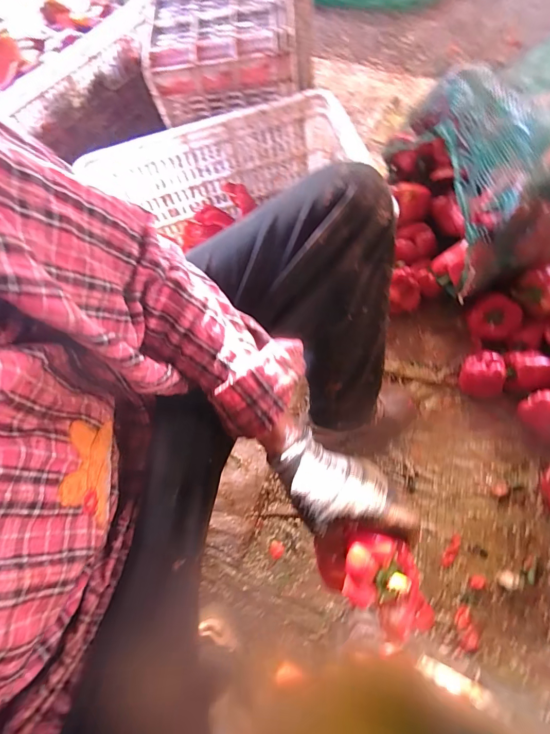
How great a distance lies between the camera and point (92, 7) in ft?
3.428

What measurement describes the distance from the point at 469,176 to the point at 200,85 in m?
0.573

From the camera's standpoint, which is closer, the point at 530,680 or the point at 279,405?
the point at 279,405

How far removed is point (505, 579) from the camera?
0.642 m

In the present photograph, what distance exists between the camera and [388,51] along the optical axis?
1.299 m

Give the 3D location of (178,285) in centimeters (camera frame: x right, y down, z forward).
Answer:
(-8.2, -6.9, 33.1)

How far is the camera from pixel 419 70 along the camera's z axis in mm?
1248

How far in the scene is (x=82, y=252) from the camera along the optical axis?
0.781ft

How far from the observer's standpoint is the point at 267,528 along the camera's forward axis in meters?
0.735

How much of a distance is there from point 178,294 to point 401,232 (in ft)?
2.253

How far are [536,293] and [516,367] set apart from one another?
16.0 cm

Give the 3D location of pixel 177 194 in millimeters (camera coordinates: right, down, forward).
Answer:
(-219, -383, 874)

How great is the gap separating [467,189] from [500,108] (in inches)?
6.24

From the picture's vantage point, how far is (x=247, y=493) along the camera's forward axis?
75.8 cm

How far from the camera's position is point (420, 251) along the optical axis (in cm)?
85.0

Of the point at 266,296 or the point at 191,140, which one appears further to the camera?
the point at 191,140

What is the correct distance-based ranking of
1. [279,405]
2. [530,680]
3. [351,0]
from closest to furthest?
[279,405], [530,680], [351,0]

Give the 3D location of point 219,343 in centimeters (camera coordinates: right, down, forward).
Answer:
(-4.9, -1.9, 34.3)

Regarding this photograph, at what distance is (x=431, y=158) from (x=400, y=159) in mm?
79

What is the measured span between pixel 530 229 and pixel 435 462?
0.473m

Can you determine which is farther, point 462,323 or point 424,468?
point 462,323

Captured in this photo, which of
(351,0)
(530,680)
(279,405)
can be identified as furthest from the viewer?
(351,0)

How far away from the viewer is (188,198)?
88.9 centimetres
